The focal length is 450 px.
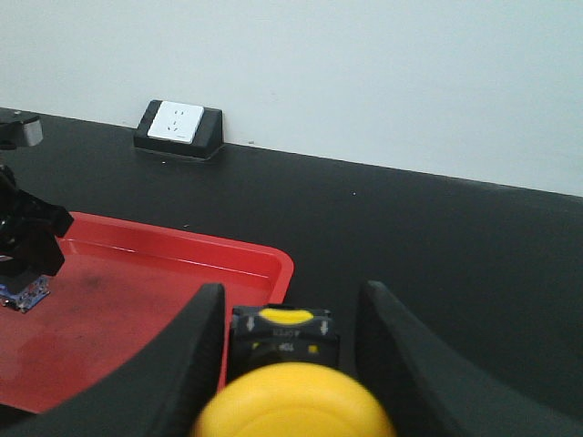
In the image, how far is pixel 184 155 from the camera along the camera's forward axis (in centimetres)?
84.1

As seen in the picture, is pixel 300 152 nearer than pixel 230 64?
No

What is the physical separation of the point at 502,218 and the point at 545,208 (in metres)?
0.097

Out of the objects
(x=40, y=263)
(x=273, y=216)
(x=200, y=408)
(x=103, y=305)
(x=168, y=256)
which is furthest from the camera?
(x=273, y=216)

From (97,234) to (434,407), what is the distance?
23.08 inches

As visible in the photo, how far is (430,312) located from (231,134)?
54.3cm

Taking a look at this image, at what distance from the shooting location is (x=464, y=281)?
0.580 metres

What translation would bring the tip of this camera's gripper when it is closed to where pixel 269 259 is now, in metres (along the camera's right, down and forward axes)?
(-0.027, 0.039, 0.428)

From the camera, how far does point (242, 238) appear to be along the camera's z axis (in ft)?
2.057

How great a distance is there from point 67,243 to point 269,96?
1.454 ft

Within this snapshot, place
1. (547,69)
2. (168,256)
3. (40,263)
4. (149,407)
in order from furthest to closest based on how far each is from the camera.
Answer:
(547,69), (168,256), (40,263), (149,407)

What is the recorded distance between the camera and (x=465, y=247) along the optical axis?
2.127 feet

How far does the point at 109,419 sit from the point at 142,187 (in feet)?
2.319

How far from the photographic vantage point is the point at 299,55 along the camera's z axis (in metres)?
0.803

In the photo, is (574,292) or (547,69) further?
(547,69)

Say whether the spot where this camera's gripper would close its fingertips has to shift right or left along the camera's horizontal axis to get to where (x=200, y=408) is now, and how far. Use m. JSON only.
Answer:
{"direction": "left", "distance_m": 0.018}

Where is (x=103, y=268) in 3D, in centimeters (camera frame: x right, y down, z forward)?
(-22.8, 7.9, 55.1)

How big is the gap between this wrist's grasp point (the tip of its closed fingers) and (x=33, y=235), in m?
0.341

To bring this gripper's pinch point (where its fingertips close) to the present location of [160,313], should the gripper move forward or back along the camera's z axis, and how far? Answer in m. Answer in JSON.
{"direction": "forward", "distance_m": 0.372}

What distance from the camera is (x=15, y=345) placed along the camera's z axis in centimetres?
44.2

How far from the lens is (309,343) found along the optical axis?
0.103 meters

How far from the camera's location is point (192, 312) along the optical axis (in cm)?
9.8

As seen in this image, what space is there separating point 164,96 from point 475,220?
0.623 meters

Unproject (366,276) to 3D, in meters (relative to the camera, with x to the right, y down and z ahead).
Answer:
(0.096, 0.093, 0.575)

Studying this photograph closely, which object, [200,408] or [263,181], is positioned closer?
[200,408]

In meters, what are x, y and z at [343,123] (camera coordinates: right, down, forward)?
(0.099, -0.151, 0.846)

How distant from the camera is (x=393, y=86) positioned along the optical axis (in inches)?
31.23
